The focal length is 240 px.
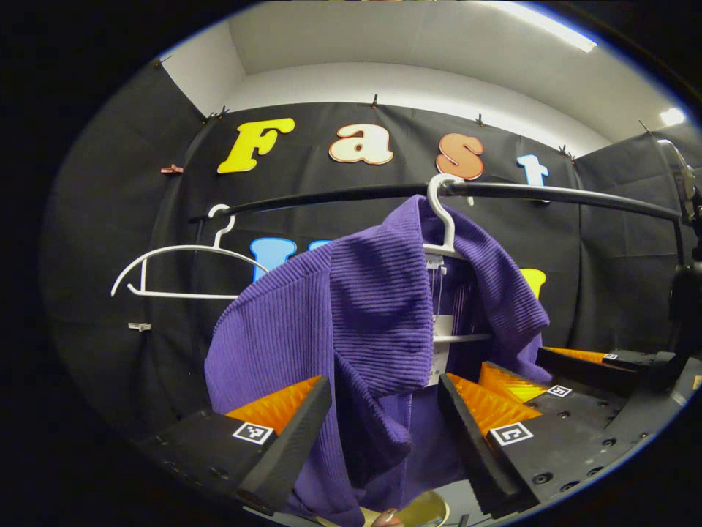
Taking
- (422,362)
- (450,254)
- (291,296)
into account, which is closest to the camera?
(422,362)

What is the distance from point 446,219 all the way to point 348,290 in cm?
12.0

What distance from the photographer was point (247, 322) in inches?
6.46

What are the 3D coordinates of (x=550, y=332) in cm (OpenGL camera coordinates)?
(76.6, -31.0, -62.9)

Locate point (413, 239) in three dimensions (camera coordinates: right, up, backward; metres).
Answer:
(0.041, 0.018, -0.151)

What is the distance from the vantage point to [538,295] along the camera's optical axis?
66.0cm

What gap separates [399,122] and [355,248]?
0.952m

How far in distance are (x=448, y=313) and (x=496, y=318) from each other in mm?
48

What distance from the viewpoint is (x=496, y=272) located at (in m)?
0.171

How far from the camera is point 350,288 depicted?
0.543ft

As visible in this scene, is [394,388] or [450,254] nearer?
[394,388]

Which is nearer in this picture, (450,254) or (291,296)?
(291,296)

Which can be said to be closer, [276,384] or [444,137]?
[276,384]

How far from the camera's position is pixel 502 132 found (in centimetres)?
78.4

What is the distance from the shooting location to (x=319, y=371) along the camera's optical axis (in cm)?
14.9

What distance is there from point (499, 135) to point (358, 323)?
1.172m

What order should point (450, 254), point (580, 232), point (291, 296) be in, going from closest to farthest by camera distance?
point (291, 296)
point (450, 254)
point (580, 232)

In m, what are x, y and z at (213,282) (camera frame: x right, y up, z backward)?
(-0.495, -0.070, -0.730)

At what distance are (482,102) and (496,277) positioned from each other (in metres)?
1.707

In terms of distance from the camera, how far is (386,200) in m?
0.747

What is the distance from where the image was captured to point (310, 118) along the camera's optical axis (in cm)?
83.7

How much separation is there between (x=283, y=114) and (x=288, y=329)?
112.5 centimetres

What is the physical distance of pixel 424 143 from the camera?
0.789 meters
